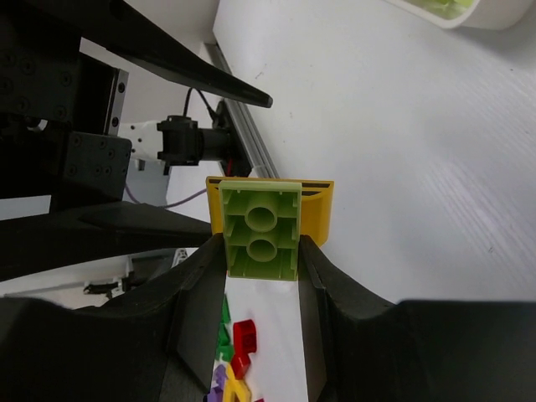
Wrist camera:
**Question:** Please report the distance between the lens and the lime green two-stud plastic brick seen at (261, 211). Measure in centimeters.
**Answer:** 13.3

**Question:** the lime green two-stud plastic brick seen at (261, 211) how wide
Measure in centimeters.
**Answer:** 3.0

